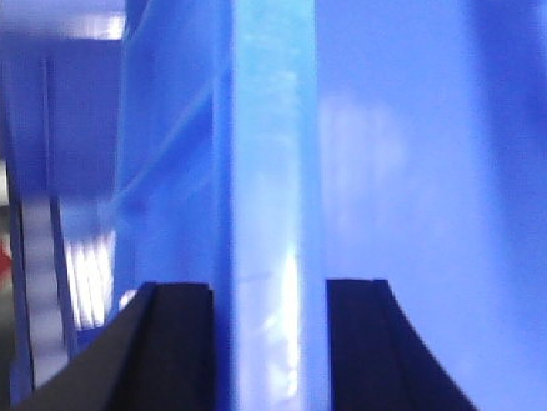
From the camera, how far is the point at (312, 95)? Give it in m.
0.115 m
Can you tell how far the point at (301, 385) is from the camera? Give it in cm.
8.9 cm
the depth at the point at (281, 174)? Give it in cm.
10.9 cm
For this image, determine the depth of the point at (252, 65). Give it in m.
0.114 m
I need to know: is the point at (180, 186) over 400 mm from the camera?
No
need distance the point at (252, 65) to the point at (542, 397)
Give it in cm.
25.6 cm
